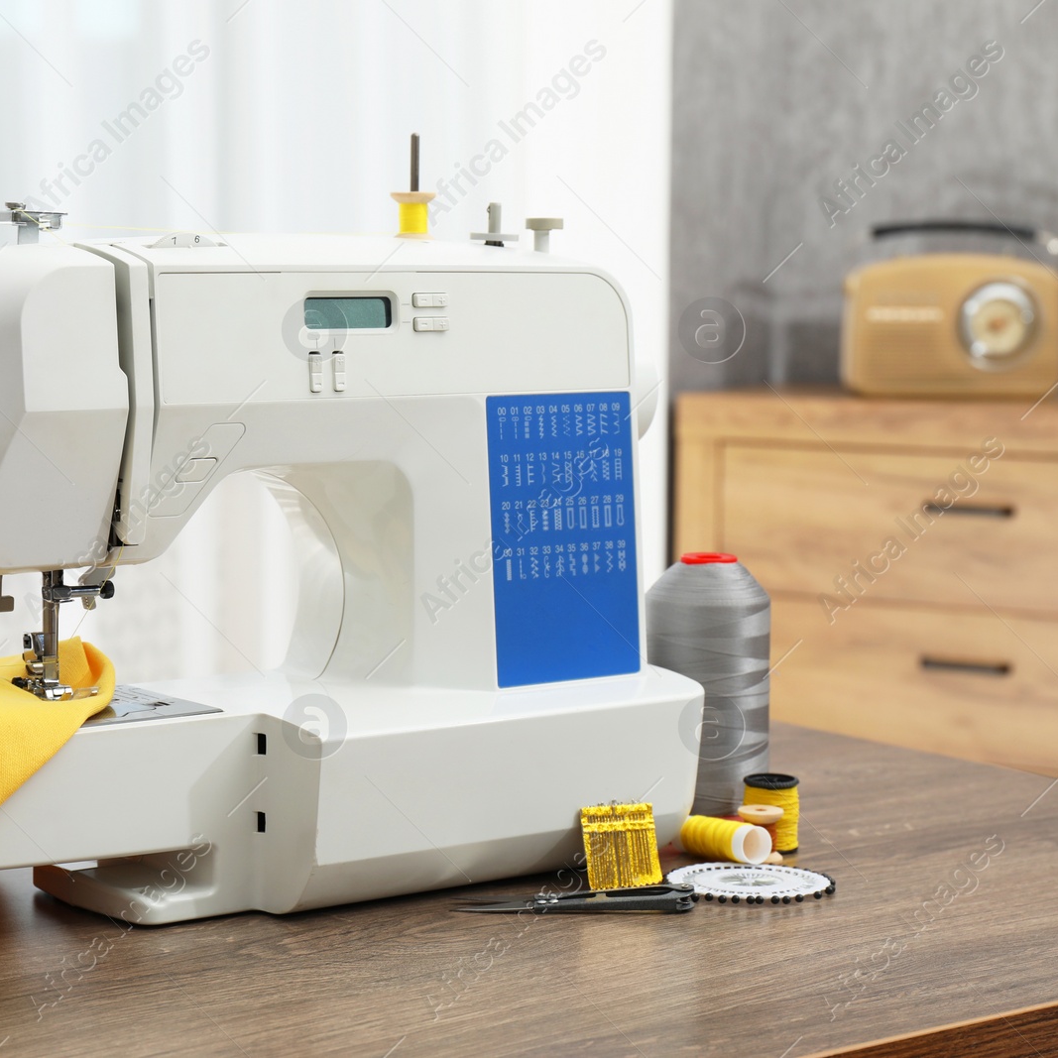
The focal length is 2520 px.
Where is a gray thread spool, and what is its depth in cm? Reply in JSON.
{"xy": [719, 660], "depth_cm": 135.7}
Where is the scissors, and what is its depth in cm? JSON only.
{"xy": [593, 901], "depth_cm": 122.1}
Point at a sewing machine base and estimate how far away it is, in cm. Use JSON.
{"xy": [339, 793], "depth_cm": 120.8}
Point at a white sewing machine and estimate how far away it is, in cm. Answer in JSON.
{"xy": [391, 533], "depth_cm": 129.6}
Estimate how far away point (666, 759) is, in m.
1.302
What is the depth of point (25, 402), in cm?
116.9
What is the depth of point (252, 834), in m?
1.222
